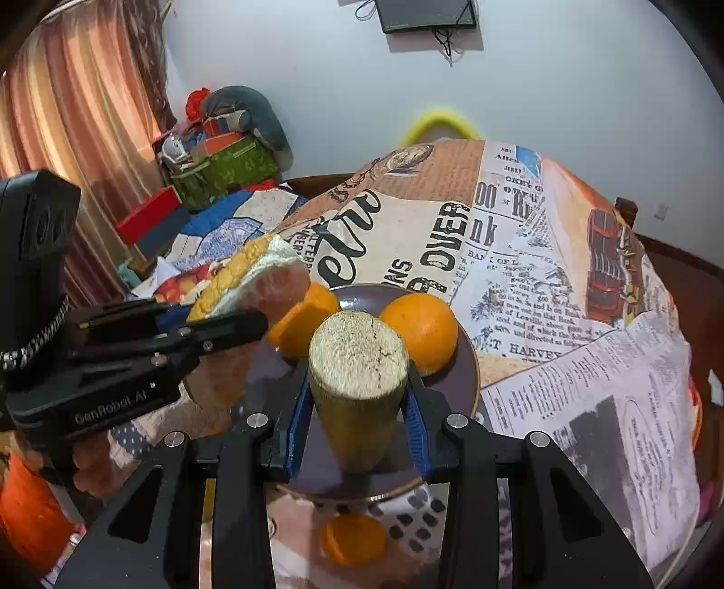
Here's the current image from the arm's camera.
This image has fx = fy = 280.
For this image, determine the depth of the spot at (385, 84). Use mm. -> about 1009 millimeters
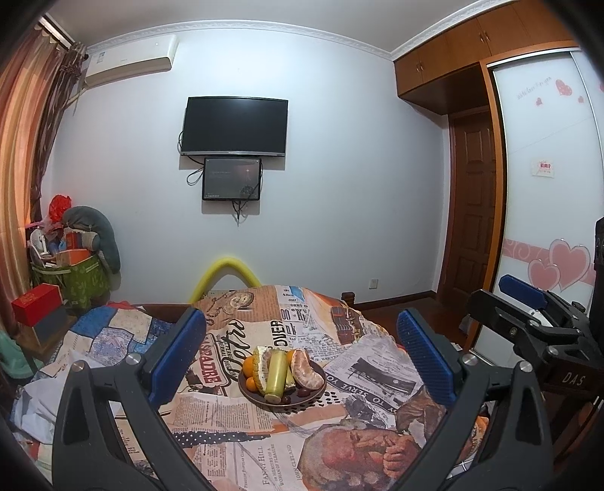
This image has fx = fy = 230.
For this image, determine the depth of the spot at (135, 108). Use mm. -> about 1187 millimeters
